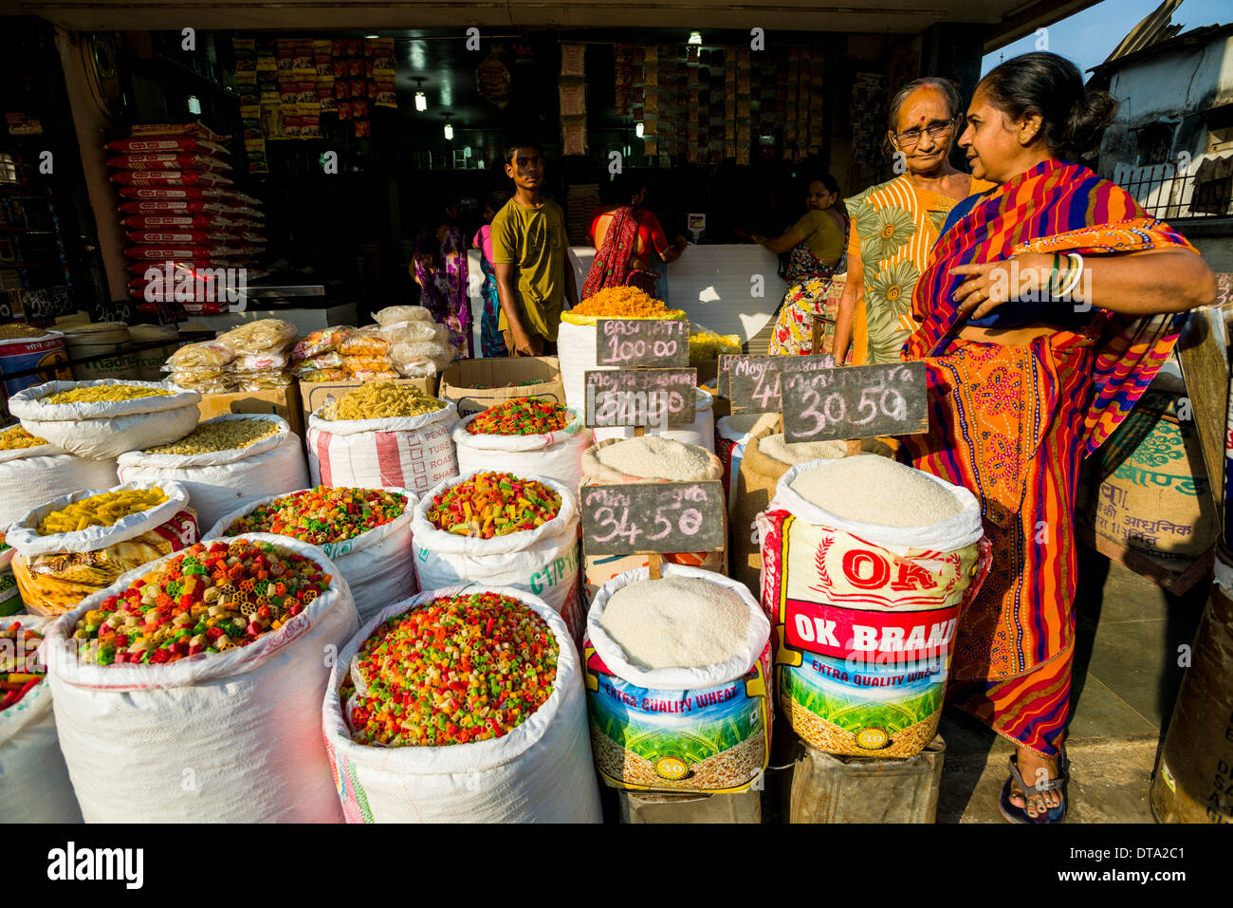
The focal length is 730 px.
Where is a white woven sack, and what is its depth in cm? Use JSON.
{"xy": [206, 721], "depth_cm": 117.9}
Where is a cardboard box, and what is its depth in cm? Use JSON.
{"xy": [340, 387], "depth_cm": 253.1}
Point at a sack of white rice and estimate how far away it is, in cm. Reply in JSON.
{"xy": [868, 599], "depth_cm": 127.1}
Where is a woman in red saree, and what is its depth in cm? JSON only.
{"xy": [1039, 386], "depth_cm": 139.8}
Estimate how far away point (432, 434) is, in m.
2.097
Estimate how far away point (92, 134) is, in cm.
378.1
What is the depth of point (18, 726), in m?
1.234
